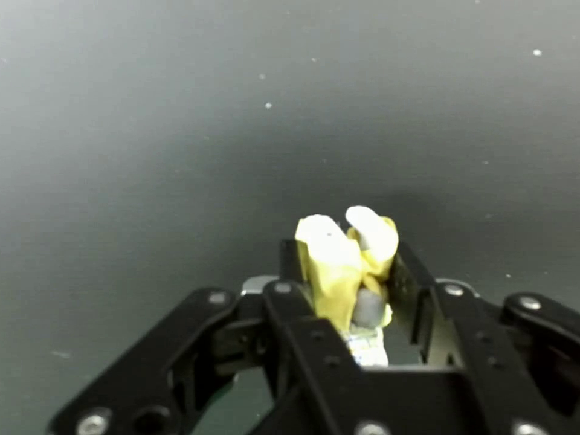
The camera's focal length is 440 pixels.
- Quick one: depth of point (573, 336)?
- I'd estimate 110 mm.
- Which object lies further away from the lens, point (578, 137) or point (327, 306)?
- I'd go with point (578, 137).
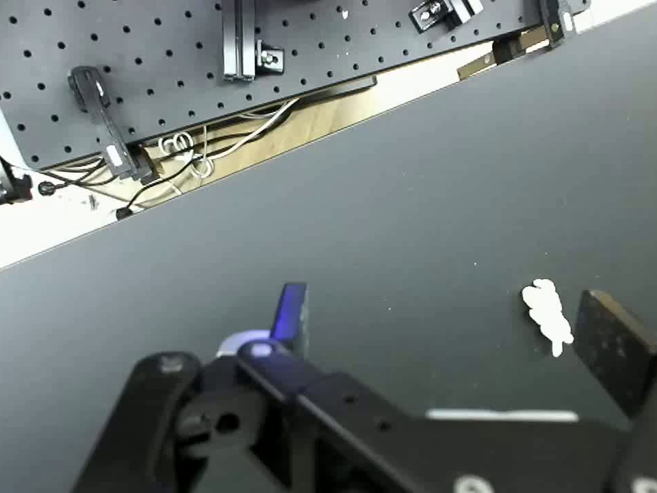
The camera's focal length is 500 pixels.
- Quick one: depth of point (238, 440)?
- I'd estimate 114 mm.
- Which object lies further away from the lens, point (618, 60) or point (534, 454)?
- I'd go with point (618, 60).
